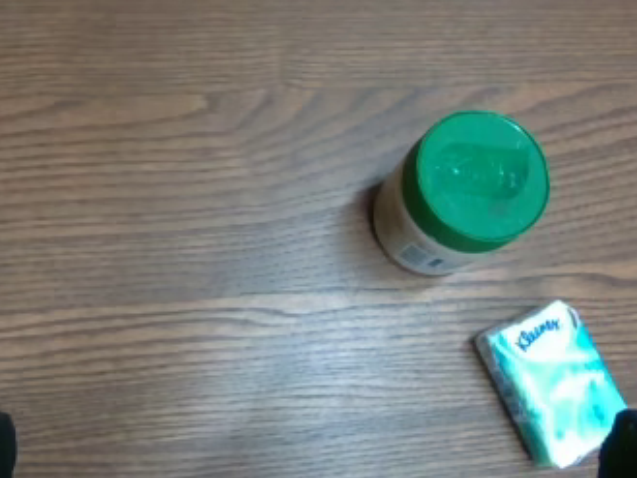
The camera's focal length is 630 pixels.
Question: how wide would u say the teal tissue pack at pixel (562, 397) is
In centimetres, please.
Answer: 5.6 cm.

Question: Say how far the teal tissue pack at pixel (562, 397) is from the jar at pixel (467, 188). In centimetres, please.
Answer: 12.7 cm.

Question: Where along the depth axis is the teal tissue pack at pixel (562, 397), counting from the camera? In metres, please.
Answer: 0.323 m.

